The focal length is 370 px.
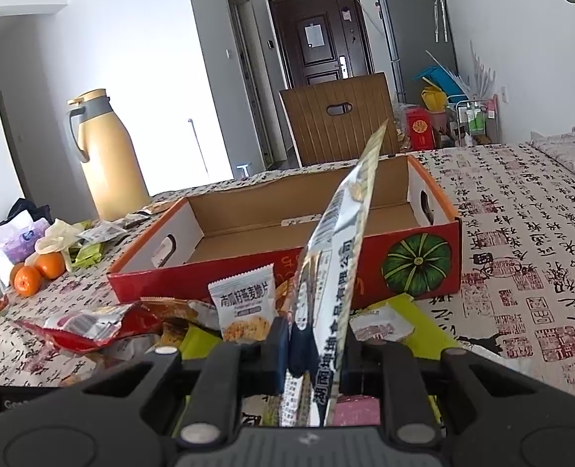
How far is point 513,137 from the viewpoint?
5.133 ft

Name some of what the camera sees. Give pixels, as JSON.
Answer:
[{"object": "silver packet", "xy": [339, 258]}, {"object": "empty box", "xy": [304, 229]}]

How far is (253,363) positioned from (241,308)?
0.523 feet

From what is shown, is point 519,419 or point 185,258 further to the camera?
point 185,258

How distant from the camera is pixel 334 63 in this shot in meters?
4.42

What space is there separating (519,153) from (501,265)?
1.366 feet

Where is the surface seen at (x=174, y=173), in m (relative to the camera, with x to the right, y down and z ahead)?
(-0.992, -0.524, 3.106)

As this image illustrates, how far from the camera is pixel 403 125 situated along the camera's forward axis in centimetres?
187.7

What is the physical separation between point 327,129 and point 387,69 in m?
3.62

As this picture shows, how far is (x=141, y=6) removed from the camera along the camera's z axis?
2494 mm

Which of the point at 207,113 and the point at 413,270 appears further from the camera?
the point at 207,113

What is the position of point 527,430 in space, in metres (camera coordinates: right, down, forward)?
(0.041, 0.034, 0.047)

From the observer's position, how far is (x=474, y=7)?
1.67m

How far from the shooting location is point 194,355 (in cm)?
24.6

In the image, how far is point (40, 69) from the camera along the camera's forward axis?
2.93m

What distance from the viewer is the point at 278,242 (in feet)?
1.53

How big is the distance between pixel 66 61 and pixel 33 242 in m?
3.29

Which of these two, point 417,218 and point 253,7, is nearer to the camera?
point 417,218
